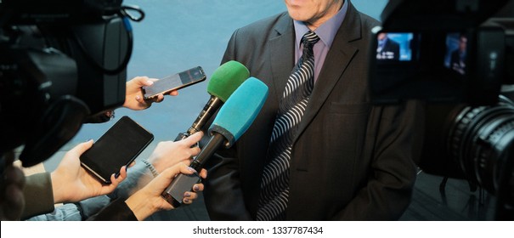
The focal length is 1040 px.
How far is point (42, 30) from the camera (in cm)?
160.9
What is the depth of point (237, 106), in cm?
192.8
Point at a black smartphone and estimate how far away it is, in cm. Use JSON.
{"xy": [115, 149], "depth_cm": 204.6}
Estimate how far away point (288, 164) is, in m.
2.13
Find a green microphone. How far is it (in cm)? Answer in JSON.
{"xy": [218, 93], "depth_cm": 198.5}
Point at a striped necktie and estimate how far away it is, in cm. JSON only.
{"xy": [285, 134], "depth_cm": 212.6}
